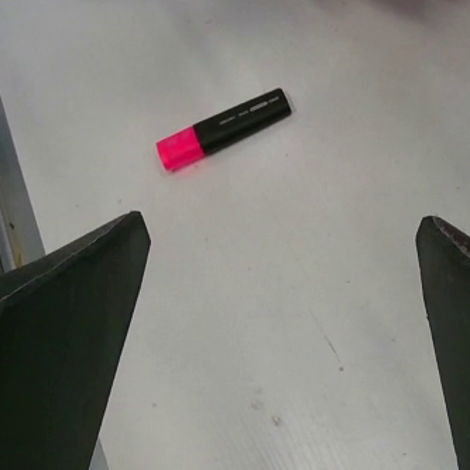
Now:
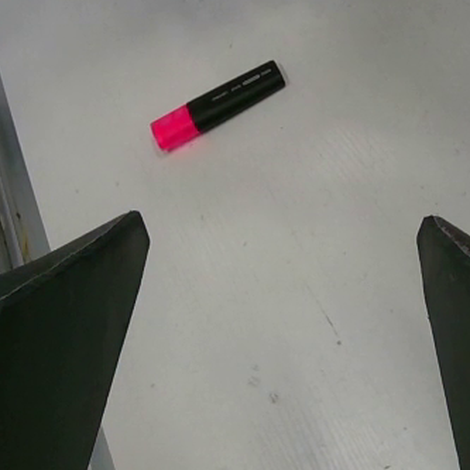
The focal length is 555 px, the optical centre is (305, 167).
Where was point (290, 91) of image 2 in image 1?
[295, 119]
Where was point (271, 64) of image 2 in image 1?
[279, 91]
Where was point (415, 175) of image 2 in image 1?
[417, 210]
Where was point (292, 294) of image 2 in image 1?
[296, 319]
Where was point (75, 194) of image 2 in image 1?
[75, 208]
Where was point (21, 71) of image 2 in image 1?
[19, 79]
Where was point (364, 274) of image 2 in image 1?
[367, 303]
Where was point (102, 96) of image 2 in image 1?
[104, 111]
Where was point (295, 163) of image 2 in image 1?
[301, 190]
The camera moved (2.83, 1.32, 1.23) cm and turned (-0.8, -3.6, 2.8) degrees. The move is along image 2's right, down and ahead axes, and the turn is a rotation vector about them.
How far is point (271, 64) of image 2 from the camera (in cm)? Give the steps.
Same point in image 1: (279, 91)
Lens distortion: small
With the camera's turn undone = (279, 91) rotated by (0.8, 3.6, -2.8) degrees = (310, 84)
Parallax in x = 310 − 271 = 39 px
Pixels from centre = 310 − 305 = 5 px
Depth = (focal length × move right − pixels from centre × move ahead) / parallax = (555 × 2.83 − 5 × 1.23) / 39 = (1570.65 − 6.15) / 39 = 1564.5 / 39 = 40.1 cm
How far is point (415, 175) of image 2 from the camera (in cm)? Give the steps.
Same point in image 1: (417, 210)
Lens distortion: small
With the camera's turn undone = (417, 210) rotated by (0.8, 3.6, -2.8) degrees = (455, 196)
Parallax in x = 455 − 415 = 40 px
Pixels from centre = 455 − 305 = 150 px
Depth = (focal length × move right − pixels from centre × move ahead) / parallax = (555 × 2.83 − 150 × 1.23) / 40 = (1570.65 − 184.5) / 40 = 1386.15 / 40 = 34.7 cm
